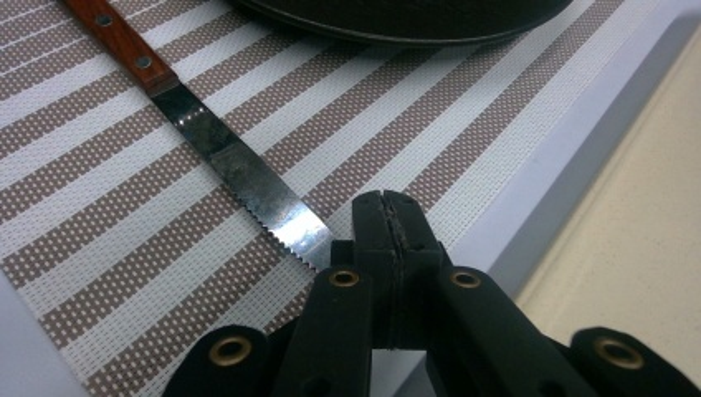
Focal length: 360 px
Checking the surface at <440, 182> against the surface at <164, 247>, the farther from the camera turns out to be the surface at <440, 182>.
Checking the surface at <698, 146> against the surface at <207, 326>, the farther from the camera turns out to be the surface at <698, 146>.
Checking the surface at <326, 95> against the striped placemat at <100, 205>, the farther from the camera turns out to be the surface at <326, 95>.
In camera coordinates, the knife at <224, 156> has a depth of 0.123 m.
The direct distance between the knife at <224, 156> and the striped placemat at <100, 205> works out to 0.042 m.
Measured point to point, the surface at <194, 138> and the surface at <207, 326> are 0.064 m apart.
Taking depth into account, the surface at <440, 182> and the surface at <326, 95> are 0.057 m apart.
